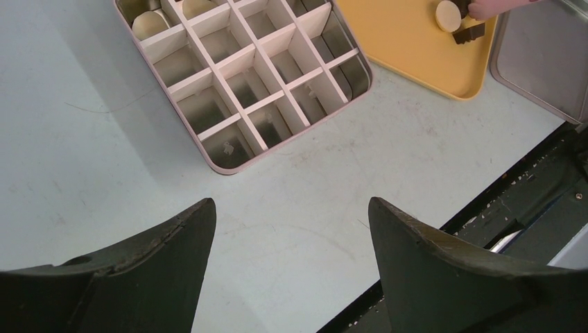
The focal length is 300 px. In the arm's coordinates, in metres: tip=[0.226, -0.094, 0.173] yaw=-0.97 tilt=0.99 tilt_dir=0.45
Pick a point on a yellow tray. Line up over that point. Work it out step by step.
Yellow tray: at (405, 43)
Spot straight below the gripper: (255, 198)
Offset right in the image: about 0.186 m
Offset up in the image: about 0.194 m
Image right, in the arm's axes = (cos(yaw), sin(yaw)) = (cos(-0.97), sin(-0.97)) = (0.565, -0.825)
Image up, in the arm's axes = (-sin(yaw), cos(yaw)) = (0.825, 0.565)
Move = offset right * image right + offset up * image up = 0.186 * (0.565, -0.825) + 0.194 * (0.825, 0.565) = (0.265, -0.044) m
New position = tip + move = (0.226, -0.094) + (0.265, -0.044) = (0.491, -0.138) m
Length of the move = sqrt(0.265^2 + (-0.044)^2) = 0.269 m
Lined up before the move (within 0.02 m)? 0.269 >= 0.02, so no
